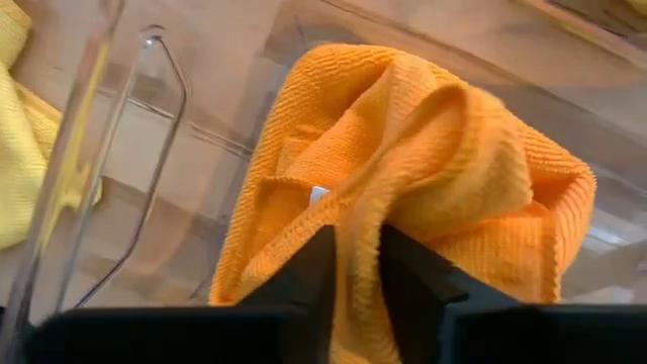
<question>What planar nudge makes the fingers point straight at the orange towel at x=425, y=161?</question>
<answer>The horizontal and vertical correction to target the orange towel is 1.7cm to the right and 2.8cm up.</answer>
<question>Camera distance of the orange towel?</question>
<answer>The image puts the orange towel at a depth of 9.5cm.</answer>
